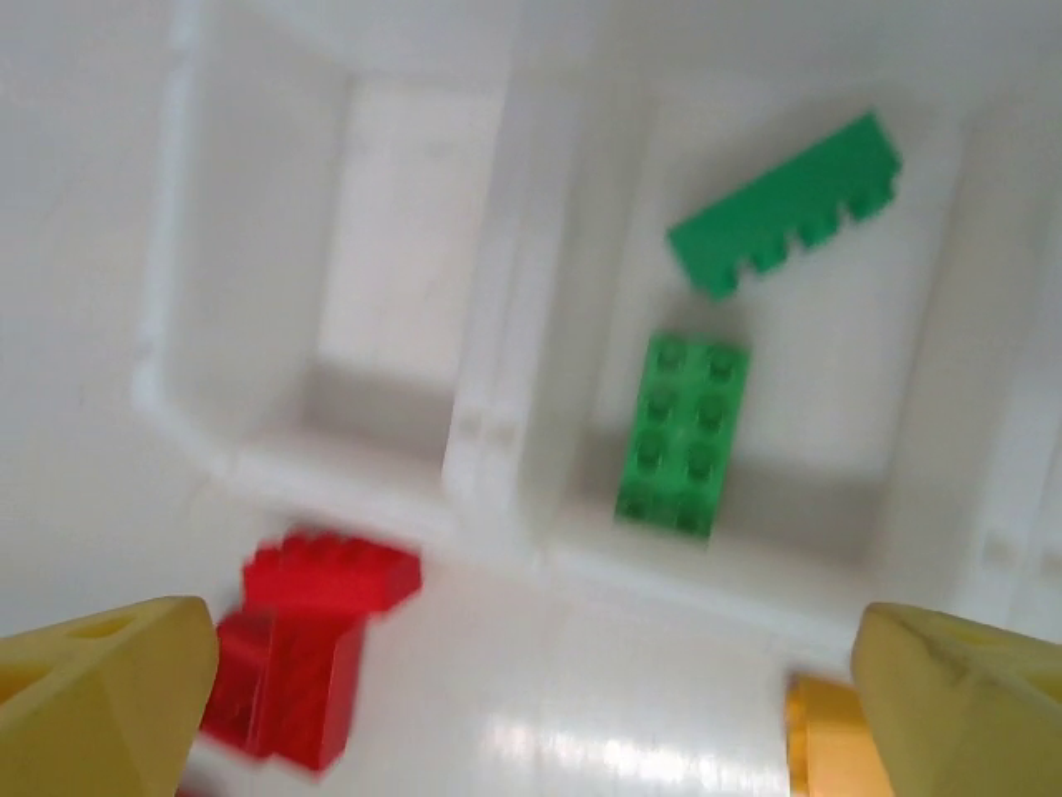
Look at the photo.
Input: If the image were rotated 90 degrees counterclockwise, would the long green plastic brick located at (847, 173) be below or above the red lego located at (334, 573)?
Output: Above
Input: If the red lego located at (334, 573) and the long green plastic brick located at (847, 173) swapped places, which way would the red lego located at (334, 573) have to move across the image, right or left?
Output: Right
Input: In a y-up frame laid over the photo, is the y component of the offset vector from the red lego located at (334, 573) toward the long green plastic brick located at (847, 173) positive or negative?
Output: Positive
